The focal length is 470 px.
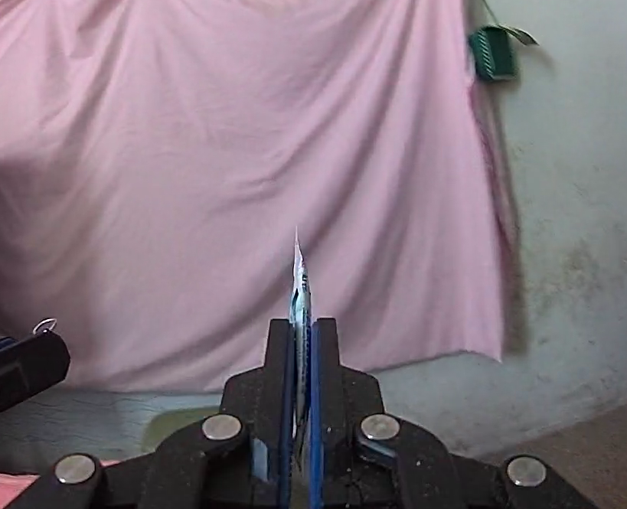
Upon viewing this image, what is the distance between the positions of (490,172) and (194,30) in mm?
800

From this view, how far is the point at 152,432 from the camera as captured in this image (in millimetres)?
958

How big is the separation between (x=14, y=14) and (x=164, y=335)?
0.983m

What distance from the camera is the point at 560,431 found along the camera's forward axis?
1.203 metres

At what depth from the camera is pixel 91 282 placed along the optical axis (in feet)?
3.481

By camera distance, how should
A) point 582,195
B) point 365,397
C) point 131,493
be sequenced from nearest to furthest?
point 131,493, point 365,397, point 582,195

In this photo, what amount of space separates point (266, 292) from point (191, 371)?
0.273m

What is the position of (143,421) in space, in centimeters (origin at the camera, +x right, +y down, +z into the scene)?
(-44.4, 44.9, 113.4)

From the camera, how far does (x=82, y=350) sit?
107.0cm

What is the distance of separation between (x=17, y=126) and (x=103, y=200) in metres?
0.332

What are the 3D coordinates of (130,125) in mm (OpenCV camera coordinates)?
(-444, -307, 1048)

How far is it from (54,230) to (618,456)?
1.593 metres

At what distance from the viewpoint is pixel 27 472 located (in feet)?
3.725

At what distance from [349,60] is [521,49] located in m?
0.504

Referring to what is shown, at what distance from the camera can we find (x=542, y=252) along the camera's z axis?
45.83 inches

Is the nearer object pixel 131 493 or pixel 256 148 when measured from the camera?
pixel 131 493

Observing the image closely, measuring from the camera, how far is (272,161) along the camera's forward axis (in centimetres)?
107.2

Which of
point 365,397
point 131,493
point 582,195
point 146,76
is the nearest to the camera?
point 131,493

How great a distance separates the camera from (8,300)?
1044 mm

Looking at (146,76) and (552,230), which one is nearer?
(146,76)

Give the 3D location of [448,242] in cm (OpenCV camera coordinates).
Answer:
(32.7, -2.7, 110.9)

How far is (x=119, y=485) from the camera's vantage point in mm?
66

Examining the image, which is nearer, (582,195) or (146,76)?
(146,76)
